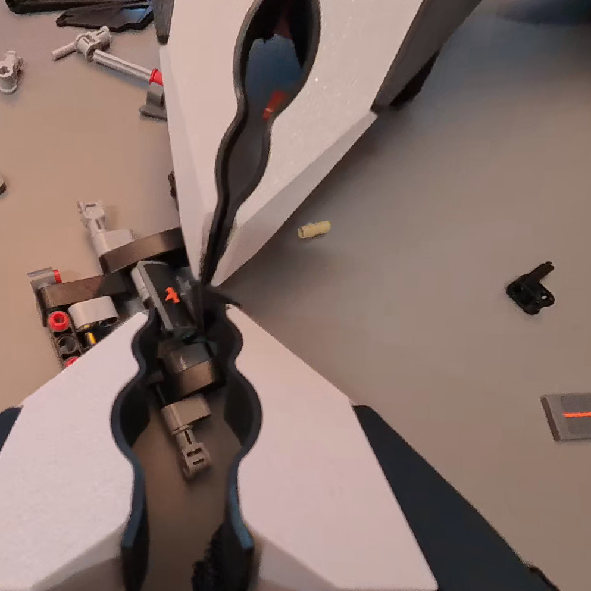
point-to-point distance the surface at (451,466)–the surface at (256,300) (centimeters)	9.0
the surface at (415,478) ↔ the surface at (124,126) distance (centimeters)	18.1
Euclidean the surface at (347,325)–the surface at (266,524) (centimeters)	12.6
distance from camera to the surface at (415,478) (centimeters)	8.2
